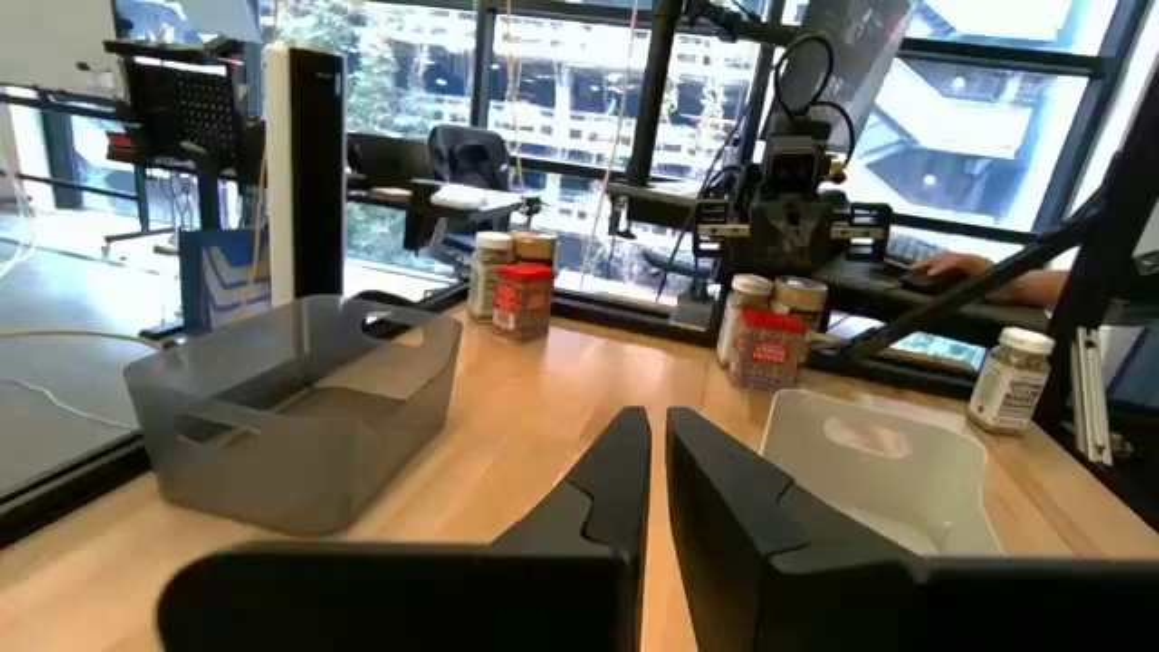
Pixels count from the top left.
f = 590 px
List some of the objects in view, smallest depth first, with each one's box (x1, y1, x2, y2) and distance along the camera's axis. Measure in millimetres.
white plastic bin: [761, 389, 1001, 556], 407 mm
gray plastic bin: [125, 295, 462, 534], 468 mm
spice jar with white lid: [967, 328, 1056, 435], 591 mm
red spice container: [493, 263, 554, 342], 673 mm
spice jar with white lid: [467, 232, 514, 321], 700 mm
spice jar with tan lid: [512, 230, 556, 268], 715 mm
black computer mouse: [900, 270, 969, 295], 968 mm
black office chair: [427, 125, 511, 264], 2953 mm

